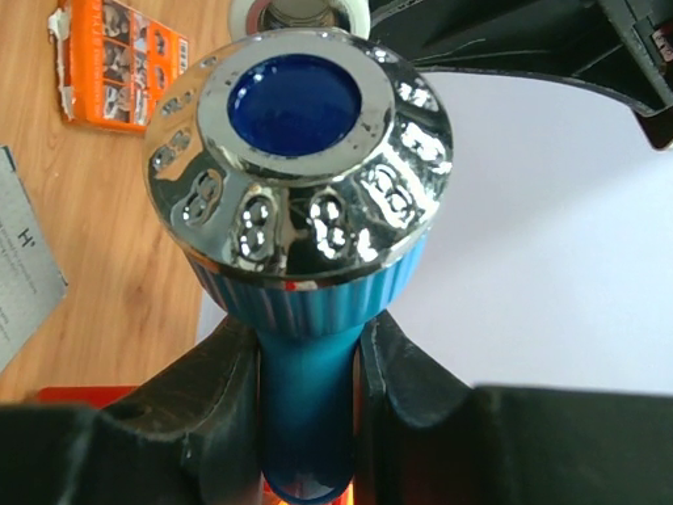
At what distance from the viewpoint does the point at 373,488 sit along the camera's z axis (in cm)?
7.7

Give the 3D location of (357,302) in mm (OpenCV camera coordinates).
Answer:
(3, 7, 77)

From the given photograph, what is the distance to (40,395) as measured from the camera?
39.4 cm

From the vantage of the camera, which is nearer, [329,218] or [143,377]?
[329,218]

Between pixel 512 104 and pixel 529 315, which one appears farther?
pixel 512 104

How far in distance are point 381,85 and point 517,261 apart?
65.2 cm

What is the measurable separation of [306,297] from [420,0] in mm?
120

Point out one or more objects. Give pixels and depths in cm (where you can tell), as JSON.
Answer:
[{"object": "orange packet", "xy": [117, 51], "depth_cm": 44.1}, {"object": "light-blue water faucet", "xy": [303, 176]}]

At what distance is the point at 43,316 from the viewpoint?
0.360 meters

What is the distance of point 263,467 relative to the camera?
11.5cm

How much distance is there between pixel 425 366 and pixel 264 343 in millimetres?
27

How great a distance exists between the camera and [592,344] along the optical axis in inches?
25.97

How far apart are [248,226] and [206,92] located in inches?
0.85

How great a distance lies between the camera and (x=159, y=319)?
59.4 cm

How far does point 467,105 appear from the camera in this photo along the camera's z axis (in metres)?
0.747

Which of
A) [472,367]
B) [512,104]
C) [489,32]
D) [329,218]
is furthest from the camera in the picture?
[512,104]

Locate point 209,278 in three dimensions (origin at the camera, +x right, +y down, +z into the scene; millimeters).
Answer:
(-17, 3, 74)

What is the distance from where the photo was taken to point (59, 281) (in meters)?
0.374
